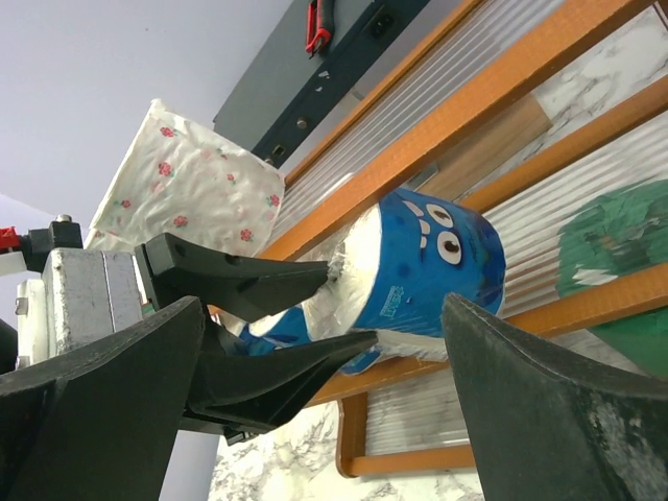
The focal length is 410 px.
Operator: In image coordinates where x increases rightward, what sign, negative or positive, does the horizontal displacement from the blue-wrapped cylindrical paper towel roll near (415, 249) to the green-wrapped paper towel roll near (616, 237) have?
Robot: Positive.
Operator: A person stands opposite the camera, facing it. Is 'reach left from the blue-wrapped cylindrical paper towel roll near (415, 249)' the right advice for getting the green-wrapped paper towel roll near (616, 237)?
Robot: Yes.
